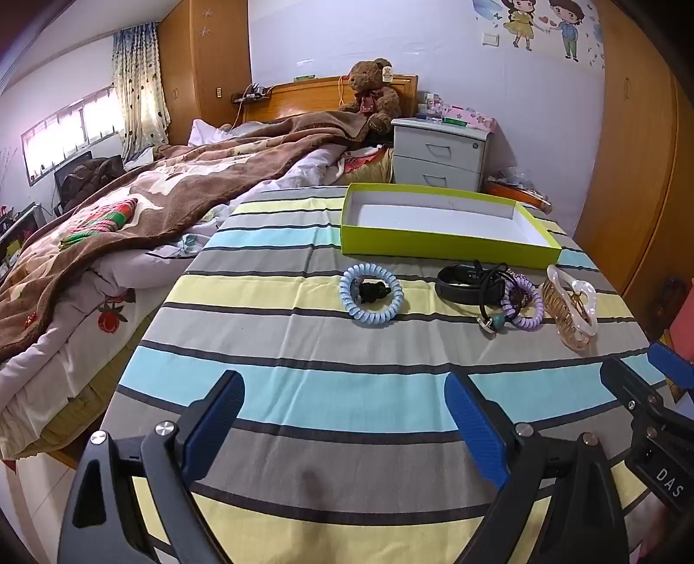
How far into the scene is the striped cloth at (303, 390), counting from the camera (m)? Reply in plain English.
The striped cloth at (303, 390) sits about 0.170 meters away.

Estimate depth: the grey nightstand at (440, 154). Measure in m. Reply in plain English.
Its depth is about 0.919 meters.

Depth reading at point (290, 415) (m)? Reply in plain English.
Around 0.156 meters.

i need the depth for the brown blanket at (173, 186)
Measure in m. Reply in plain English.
That's 0.698 meters.

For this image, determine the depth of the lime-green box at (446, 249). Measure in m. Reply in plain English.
Depth: 0.270 meters.

